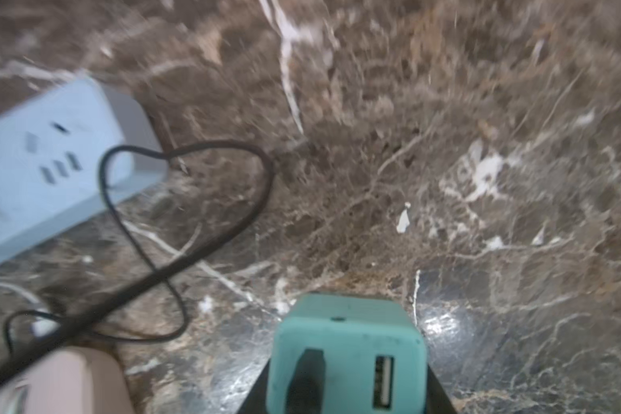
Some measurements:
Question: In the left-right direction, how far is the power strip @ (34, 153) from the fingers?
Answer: 13.6 cm left, approximately.

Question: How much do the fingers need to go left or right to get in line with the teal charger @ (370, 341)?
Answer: It's 0.6 cm right.

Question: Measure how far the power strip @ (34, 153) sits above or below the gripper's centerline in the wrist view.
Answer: Looks like 5.8 cm up.

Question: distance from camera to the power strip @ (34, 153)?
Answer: I'd say 11.6 cm.

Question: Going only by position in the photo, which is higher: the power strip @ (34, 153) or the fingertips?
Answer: In the photo, the power strip @ (34, 153) appears higher than the fingertips.

